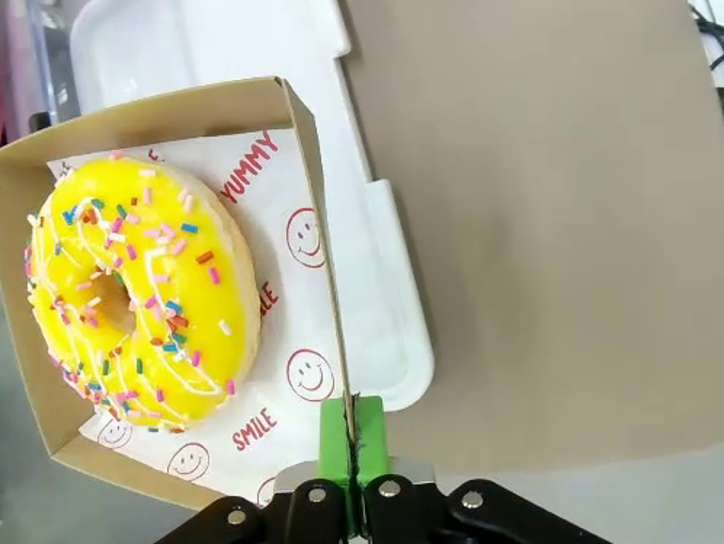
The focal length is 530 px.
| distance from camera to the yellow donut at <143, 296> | 0.142 m |
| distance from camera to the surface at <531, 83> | 0.343 m |
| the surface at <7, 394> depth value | 2.537 m |
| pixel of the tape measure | not in view |
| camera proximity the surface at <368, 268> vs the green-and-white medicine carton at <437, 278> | not found |
